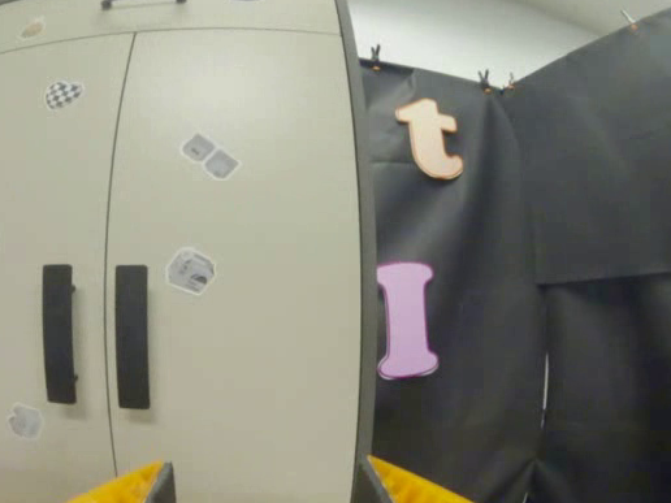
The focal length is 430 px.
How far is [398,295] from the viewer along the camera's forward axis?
98.8 centimetres

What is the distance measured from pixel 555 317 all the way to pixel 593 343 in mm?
150

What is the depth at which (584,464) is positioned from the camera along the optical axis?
0.87 meters

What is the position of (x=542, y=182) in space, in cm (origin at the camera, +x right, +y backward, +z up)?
(62.2, -112.3, 24.7)

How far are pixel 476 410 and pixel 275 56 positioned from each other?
103.0 cm

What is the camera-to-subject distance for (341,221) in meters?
0.41

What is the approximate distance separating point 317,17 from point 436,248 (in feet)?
2.41

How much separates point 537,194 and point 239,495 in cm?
116.0

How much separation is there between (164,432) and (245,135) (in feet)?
1.15

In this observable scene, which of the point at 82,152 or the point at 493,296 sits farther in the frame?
the point at 493,296

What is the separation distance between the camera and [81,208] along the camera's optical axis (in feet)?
1.17

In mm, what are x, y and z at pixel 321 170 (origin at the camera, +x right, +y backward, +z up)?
(-12, -420, 94)

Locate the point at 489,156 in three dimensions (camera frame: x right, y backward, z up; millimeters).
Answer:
(469, -1171, 330)

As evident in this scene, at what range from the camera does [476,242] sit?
1096 millimetres

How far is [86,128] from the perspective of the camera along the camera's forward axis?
369 mm

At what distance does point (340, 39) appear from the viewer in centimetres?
46.3

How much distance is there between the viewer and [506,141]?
1.20 metres

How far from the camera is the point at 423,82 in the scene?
1.17m

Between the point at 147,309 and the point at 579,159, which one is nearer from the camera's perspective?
the point at 147,309

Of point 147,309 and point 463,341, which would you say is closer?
point 147,309

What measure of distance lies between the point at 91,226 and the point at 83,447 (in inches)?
10.16
